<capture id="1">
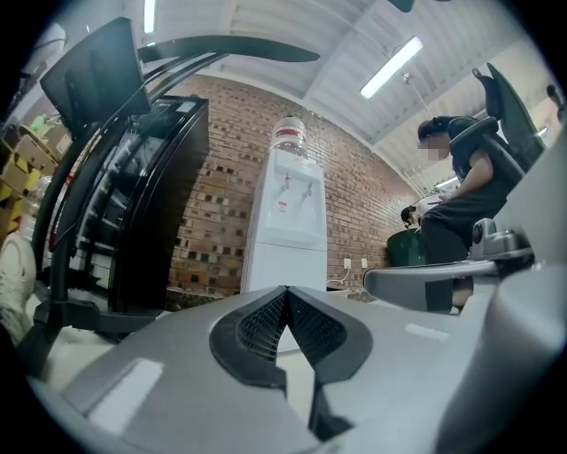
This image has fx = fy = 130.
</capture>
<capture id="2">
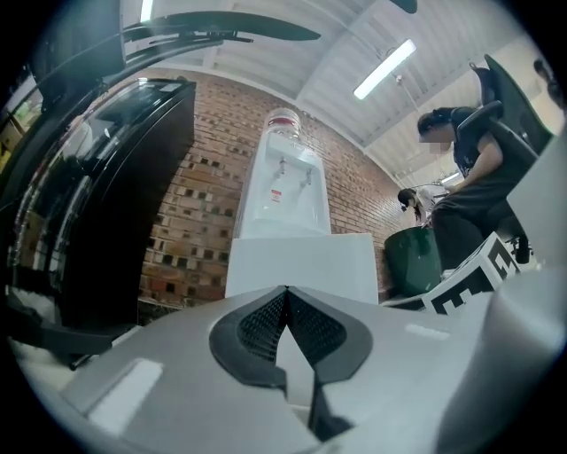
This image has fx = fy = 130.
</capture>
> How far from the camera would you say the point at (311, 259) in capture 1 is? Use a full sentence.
Measured from the camera, the point at (311, 259) in capture 1 is 484 mm away.
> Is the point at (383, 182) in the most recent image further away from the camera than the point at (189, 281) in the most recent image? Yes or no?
yes
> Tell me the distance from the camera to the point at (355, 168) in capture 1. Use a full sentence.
Looking through the camera, the point at (355, 168) in capture 1 is about 1584 mm away.
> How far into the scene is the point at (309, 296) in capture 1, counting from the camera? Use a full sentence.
Along the camera's viewing axis, the point at (309, 296) in capture 1 is 89 mm out.
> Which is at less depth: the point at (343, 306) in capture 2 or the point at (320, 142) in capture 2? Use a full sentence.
Weighing the point at (343, 306) in capture 2 against the point at (320, 142) in capture 2 for camera distance, the nearer is the point at (343, 306) in capture 2.
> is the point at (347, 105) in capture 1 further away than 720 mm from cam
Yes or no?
yes
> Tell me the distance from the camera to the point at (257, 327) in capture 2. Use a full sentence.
The distance from the camera to the point at (257, 327) in capture 2 comes out to 72 mm.
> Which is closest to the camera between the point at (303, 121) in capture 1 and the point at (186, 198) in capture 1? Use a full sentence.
Comparing the point at (303, 121) in capture 1 with the point at (186, 198) in capture 1, the nearer to the camera is the point at (186, 198) in capture 1.
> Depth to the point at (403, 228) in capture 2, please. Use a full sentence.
The depth of the point at (403, 228) in capture 2 is 2089 mm.
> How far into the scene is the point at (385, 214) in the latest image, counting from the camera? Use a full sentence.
The distance from the camera to the point at (385, 214) in the latest image is 1724 mm.
